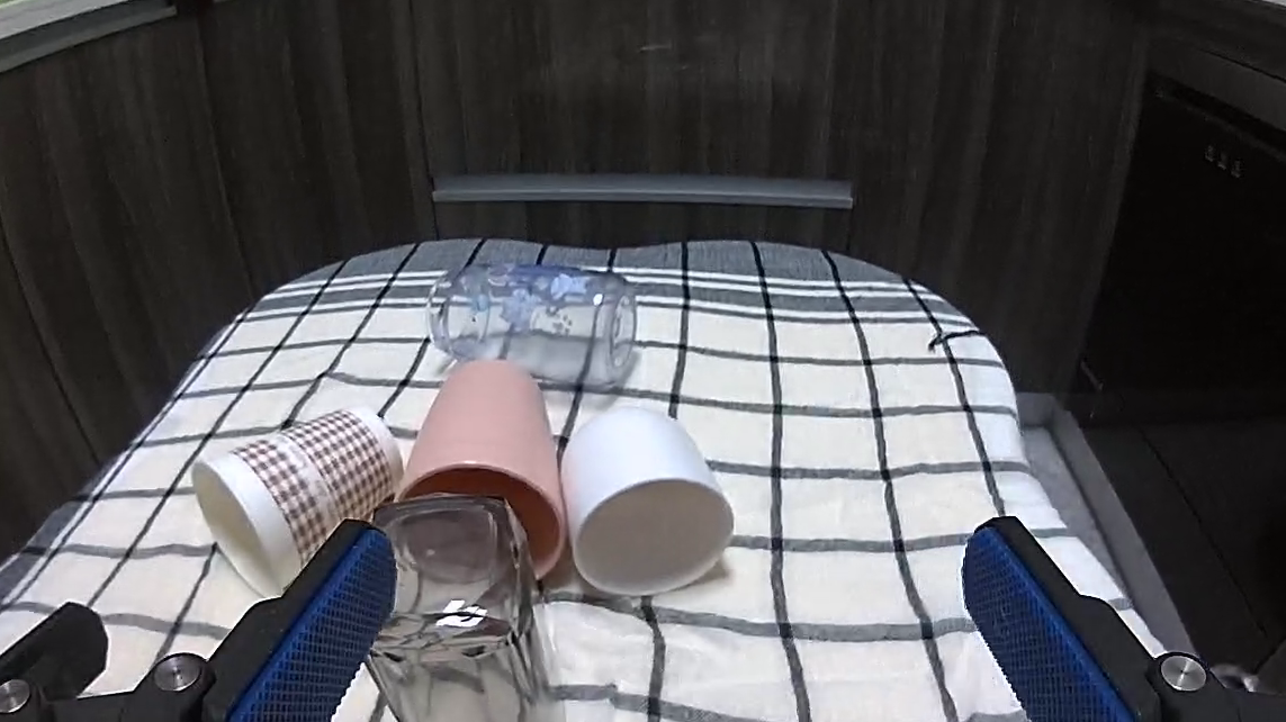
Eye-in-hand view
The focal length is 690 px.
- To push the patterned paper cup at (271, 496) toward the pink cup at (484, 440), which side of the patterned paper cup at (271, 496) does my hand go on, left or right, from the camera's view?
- left
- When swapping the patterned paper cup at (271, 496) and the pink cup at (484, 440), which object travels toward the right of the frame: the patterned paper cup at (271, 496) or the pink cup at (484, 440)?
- the patterned paper cup
